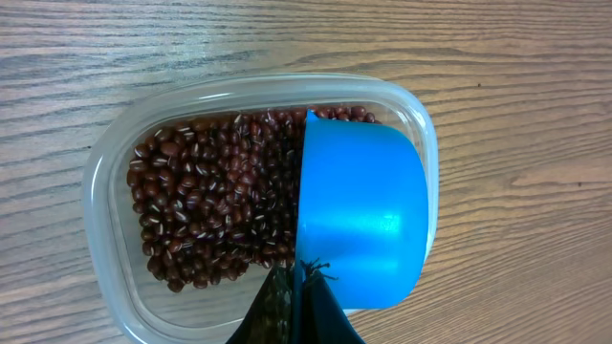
Tell me the distance from the viewpoint to pixel (20,113). (in cm) Round it. Spell it out.
Answer:
fifteen centimetres
Tell me the distance from the viewpoint to pixel (103,100). (in cm) Round it. Spell it out.
Answer:
seventeen centimetres
Tell me the distance from the viewpoint to pixel (138,161). (in cm) Round it. Spell it out.
Answer:
fourteen centimetres
Tell me the distance from the viewpoint to pixel (277,20). (in cm) Round it. Spell it out.
Answer:
nineteen centimetres
Tell me the distance from the viewpoint to pixel (209,329). (in cm) Round it. Spell it out.
Answer:
twenty-one centimetres
Tell me the distance from the viewpoint to pixel (260,70). (in cm) Round it. Spell it out.
Answer:
nineteen centimetres
the camera and pixel (560,203) less than 20 centimetres apart?
Answer:
no
Between pixel (20,113) and pixel (103,100), how far is it in cm? Round it. Spell it out.
Answer:
four centimetres
